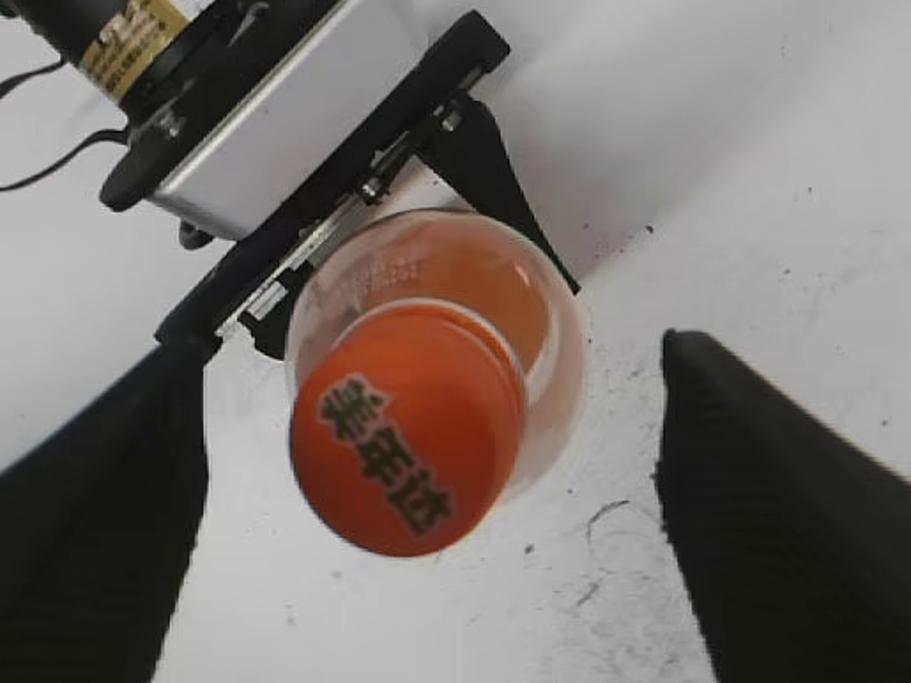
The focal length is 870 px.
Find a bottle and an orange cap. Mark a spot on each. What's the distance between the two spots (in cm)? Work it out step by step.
Bottle: pixel (436, 345), depth ≈ 11.7 cm
Orange cap: pixel (409, 416), depth ≈ 11.4 cm
Offset in the image plane ≈ 1.0 cm
Depth offset = 11.7 - 11.4 = 0.3 cm
Straight-line distance = √(offset in the image plane² + depth offset²) = √(1.0² + 0.3²) = 1.0 cm
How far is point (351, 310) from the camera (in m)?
0.156
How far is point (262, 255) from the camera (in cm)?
27.3
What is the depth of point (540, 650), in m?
0.351
